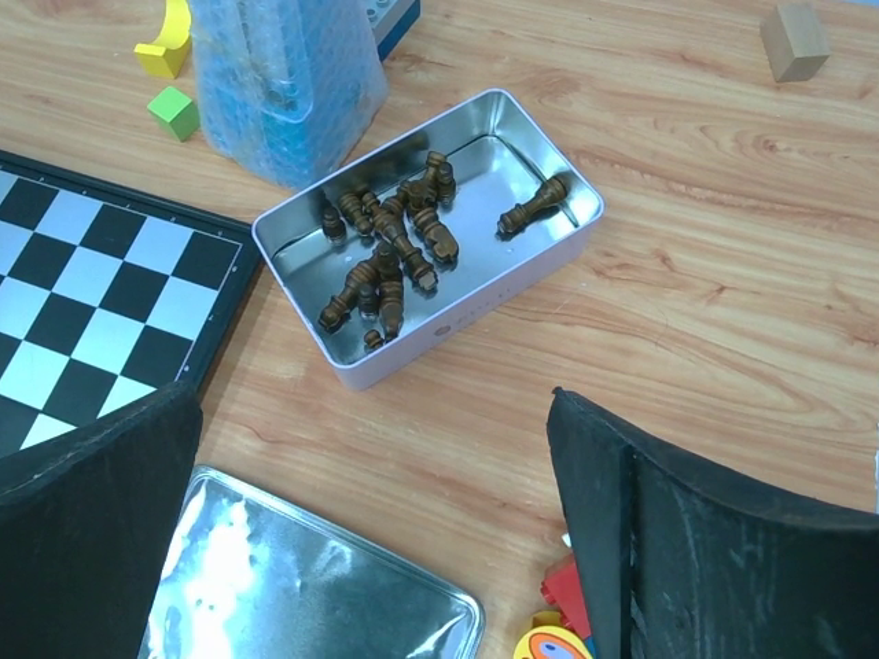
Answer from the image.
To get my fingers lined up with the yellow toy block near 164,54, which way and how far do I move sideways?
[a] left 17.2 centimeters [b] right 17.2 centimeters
a
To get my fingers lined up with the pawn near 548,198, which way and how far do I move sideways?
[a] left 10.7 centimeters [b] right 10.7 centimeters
b
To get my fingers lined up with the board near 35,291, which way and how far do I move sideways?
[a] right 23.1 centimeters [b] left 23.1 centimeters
b
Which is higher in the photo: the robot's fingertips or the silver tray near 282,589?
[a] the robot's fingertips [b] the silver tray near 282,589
a
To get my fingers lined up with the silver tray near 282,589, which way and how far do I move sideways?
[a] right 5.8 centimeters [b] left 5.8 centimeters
b
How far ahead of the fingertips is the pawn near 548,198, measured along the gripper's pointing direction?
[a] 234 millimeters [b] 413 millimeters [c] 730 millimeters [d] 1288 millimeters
a
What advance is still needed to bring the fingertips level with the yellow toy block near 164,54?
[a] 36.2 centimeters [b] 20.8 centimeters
a
